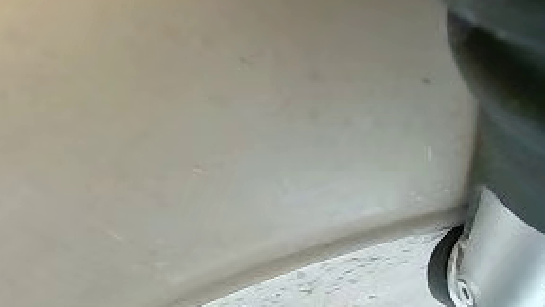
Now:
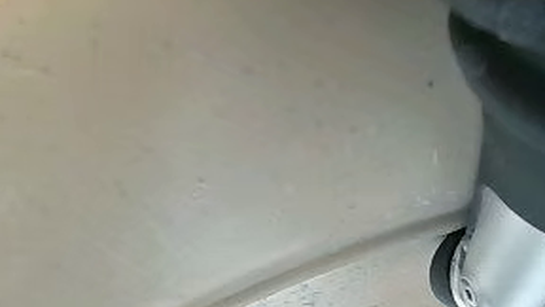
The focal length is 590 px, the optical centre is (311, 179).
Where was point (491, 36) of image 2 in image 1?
on the gripper
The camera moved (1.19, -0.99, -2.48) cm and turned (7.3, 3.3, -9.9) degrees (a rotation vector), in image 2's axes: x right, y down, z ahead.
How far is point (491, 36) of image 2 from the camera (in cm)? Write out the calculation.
Same point in image 1: it moves with the camera, so can't triangulate
Depth ~ 7.1 cm
